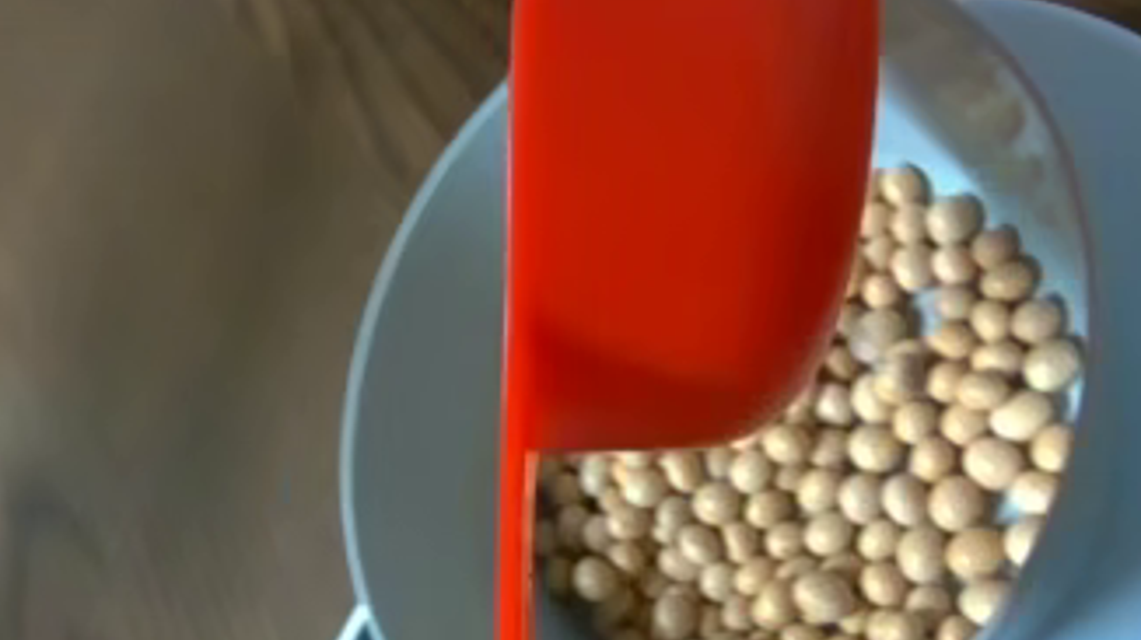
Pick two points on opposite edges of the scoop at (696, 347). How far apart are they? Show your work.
Real span ≈ 2.8 cm
Edges: (505, 343), (820, 351)
Span in pixels = √((820 − 505)² + (351 − 343)²) = 315 px
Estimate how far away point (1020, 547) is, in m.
0.156
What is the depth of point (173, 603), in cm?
38.4
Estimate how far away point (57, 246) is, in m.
0.513
